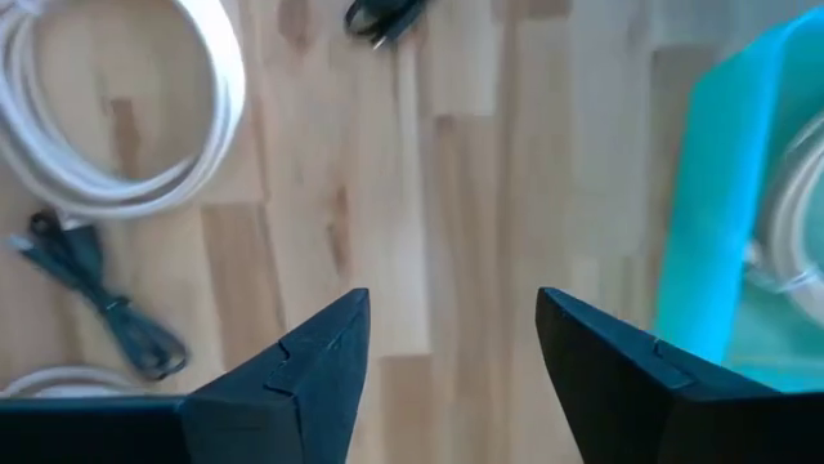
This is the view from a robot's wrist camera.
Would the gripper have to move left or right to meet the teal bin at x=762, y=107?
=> With respect to the fingers, the teal bin is located on the right.
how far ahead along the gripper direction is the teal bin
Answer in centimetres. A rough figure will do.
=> Ignoring sideways offset, the teal bin is ahead of the fingertips along the tool axis by 9 centimeters.
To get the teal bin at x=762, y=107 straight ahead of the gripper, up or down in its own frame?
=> To aim directly at the teal bin at x=762, y=107, the end effector must shift, in its own frame, up.
